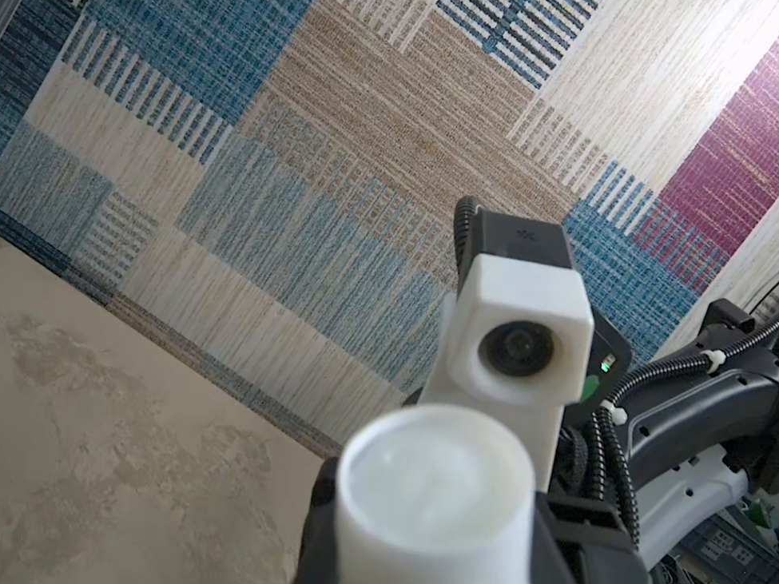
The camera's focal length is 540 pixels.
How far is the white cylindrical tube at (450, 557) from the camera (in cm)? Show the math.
True span ≈ 2.1 cm
Edge pixels: (338, 559), (529, 557)
Span in the image = sqrt((529 - 338)^2 + (559 - 557)^2) = 191 px
Depth = focal length * true span / span in the image = 540 * 2.1 / 191 = 5.9 cm
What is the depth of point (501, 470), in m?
0.063
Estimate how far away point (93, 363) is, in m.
0.548
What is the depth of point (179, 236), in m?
0.688
